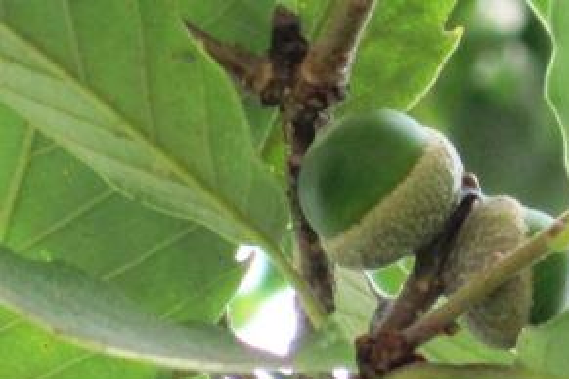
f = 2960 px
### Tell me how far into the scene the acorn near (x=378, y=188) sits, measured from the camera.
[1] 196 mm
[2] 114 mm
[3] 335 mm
3

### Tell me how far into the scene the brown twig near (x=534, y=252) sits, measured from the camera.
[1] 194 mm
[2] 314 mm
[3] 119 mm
2

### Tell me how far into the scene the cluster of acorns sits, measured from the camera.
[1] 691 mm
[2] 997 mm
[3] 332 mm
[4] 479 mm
3

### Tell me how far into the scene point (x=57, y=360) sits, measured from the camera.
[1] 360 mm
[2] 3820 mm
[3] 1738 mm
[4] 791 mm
1

